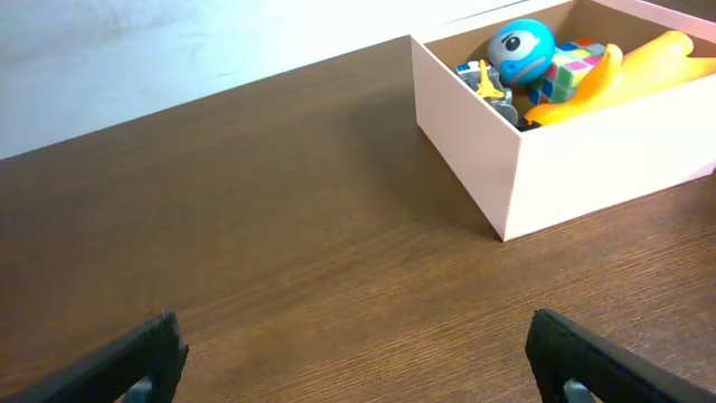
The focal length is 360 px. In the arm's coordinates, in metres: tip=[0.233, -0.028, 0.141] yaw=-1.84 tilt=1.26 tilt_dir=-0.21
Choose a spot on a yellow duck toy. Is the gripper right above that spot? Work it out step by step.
Yellow duck toy: pixel (655, 68)
Spot straight below the gripper: below the image
Gap right in the image ≈ 0.210 m
Gap up in the image ≈ 0.214 m
Image right, in the arm's axes = (cos(yaw), sin(yaw)) = (cos(-1.84), sin(-1.84)) = (-0.266, -0.964)
Image up, in the arm's axes = (-sin(yaw), cos(yaw)) = (0.964, -0.266)
Move = gap right · image right + gap up · image up = 0.210 · (-0.266, -0.964) + 0.214 · (0.964, -0.266) = (0.150, -0.259) m
Goal = tip + move = (0.233, -0.028) + (0.150, -0.259) = (0.383, -0.287) m
Length of the move = √(0.150² + (-0.259)²) = 0.299 m
Lined up (within 0.02 m)? 0.299 ≥ 0.02, so no
